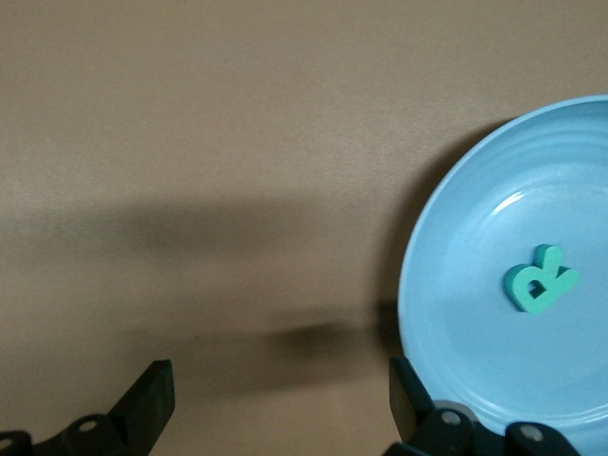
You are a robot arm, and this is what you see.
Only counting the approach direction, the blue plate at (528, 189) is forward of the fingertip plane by 4 centimetres.
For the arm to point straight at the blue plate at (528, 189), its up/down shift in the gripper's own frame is 8 centimetres up.
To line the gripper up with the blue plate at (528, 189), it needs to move 13 centimetres to the right.
